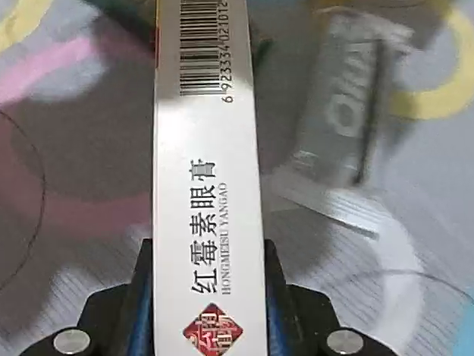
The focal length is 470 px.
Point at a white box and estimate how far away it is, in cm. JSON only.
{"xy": [211, 330], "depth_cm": 8.7}
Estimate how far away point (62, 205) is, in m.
0.178
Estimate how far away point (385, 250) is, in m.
0.182
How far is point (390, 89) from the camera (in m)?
0.212
